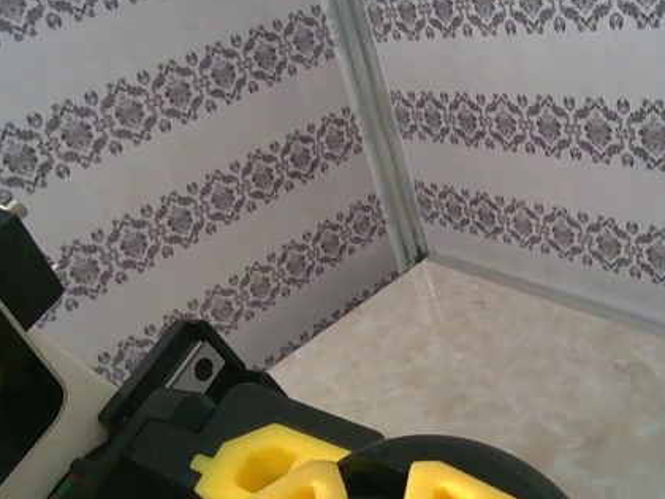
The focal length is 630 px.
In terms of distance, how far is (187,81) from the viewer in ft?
2.377

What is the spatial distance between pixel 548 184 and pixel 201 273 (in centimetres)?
43.1

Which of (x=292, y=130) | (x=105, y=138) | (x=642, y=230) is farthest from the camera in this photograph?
(x=292, y=130)

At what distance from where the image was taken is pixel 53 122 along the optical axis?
656 mm

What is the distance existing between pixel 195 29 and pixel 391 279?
18.12 inches

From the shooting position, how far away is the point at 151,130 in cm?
71.4

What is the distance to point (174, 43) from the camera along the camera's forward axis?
0.707 meters

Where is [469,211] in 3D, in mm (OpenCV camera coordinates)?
(185, -51, 831)

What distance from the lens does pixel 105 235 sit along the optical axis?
710 millimetres

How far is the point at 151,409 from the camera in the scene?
0.463ft

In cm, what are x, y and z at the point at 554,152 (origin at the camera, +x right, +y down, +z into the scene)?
(24.3, -10.6, 66.7)

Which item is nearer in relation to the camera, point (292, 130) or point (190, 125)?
point (190, 125)

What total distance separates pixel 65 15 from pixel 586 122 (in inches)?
21.01

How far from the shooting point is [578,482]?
1.653 feet

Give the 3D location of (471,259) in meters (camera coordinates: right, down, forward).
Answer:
(0.198, 0.014, 0.878)

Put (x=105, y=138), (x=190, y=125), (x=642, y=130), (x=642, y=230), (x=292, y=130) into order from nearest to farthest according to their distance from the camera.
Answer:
(x=642, y=130)
(x=642, y=230)
(x=105, y=138)
(x=190, y=125)
(x=292, y=130)

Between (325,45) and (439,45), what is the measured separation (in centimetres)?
16.1

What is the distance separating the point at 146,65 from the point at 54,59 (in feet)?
0.302

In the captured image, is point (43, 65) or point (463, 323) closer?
point (43, 65)

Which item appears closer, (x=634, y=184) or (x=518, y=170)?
(x=634, y=184)

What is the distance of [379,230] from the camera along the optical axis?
937 millimetres

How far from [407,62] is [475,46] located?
4.81 inches

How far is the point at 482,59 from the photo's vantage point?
0.688 m
